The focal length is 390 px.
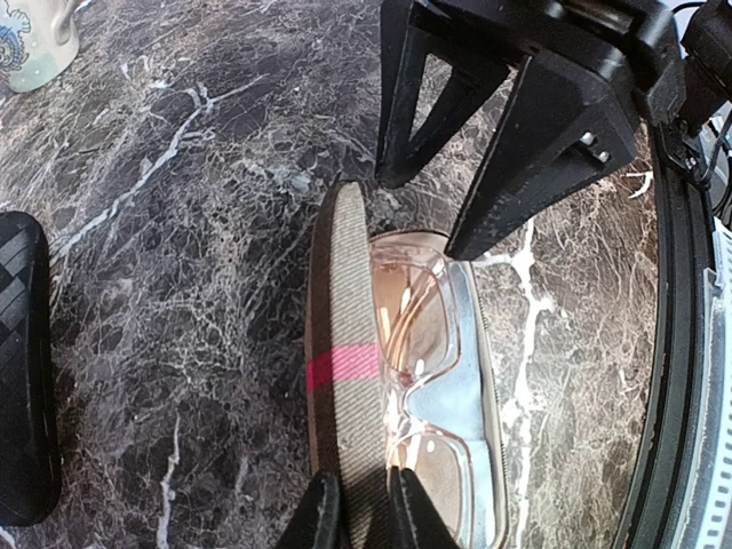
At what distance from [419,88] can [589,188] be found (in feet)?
0.575

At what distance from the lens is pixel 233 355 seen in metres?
0.173

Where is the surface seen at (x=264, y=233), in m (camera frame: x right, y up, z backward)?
(-0.047, 0.022, -0.197)

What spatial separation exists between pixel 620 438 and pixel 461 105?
0.200 metres

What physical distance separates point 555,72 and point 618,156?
0.157ft

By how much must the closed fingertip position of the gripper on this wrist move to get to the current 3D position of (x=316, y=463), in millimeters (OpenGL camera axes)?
(-14, 2, -9)

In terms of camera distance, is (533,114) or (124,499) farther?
(124,499)

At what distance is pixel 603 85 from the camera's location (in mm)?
74

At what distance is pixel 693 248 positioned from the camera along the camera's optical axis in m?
0.239

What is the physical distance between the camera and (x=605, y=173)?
11.9cm

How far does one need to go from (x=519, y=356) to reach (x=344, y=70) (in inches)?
8.57

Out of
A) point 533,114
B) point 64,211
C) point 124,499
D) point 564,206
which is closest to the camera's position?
point 533,114

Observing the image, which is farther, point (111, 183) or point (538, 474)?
point (111, 183)

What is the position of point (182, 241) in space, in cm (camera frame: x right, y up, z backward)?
(-9.0, 1.8, -19.0)

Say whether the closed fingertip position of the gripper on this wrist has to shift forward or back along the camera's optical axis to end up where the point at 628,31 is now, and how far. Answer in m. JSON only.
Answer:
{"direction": "back", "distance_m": 0.023}

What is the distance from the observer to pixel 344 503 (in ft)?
0.283

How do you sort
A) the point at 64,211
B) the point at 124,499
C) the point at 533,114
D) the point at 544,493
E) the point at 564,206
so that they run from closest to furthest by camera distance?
the point at 533,114
the point at 124,499
the point at 544,493
the point at 64,211
the point at 564,206

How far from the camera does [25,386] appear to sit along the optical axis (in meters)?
0.126

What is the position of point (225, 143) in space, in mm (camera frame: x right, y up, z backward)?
(-78, 79, -216)

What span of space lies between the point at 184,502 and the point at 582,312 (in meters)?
0.232

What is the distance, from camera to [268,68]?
0.245m

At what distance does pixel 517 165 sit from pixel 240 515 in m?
0.173

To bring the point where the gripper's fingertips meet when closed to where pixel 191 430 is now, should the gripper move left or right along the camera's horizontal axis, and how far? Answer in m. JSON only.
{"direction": "left", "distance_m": 0.077}

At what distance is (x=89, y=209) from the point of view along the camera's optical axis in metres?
0.190

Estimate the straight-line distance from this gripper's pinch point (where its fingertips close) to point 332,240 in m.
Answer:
0.069

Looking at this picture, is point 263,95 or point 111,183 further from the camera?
point 263,95

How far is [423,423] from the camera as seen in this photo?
144 mm
